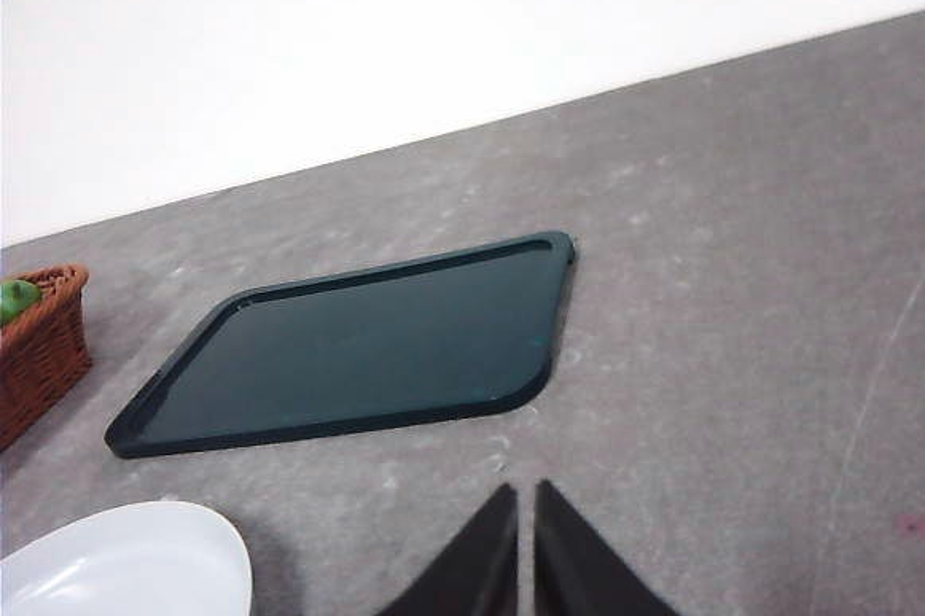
[request] aligned with the tray near (443, 336) within 40 millimetres?
(1) No
(2) Yes
[reply] (1)
[request] How far is the white plate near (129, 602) laterally from where the fingertips are?
(1) 163 millimetres to the right
(2) 163 millimetres to the left
[reply] (2)
[request] How much more forward travel do the fingers need to be level with the tray near (443, 336)?
(1) 555 millimetres
(2) 266 millimetres
[reply] (2)
[request] how far in front of the tool tip is the white plate, along the approach
(1) 134 millimetres
(2) 87 millimetres
[reply] (1)
[request] How big a vertical shift, in the tool frame, aims the gripper at the white plate?
(1) 140 millimetres up
(2) 140 millimetres down
[reply] (2)
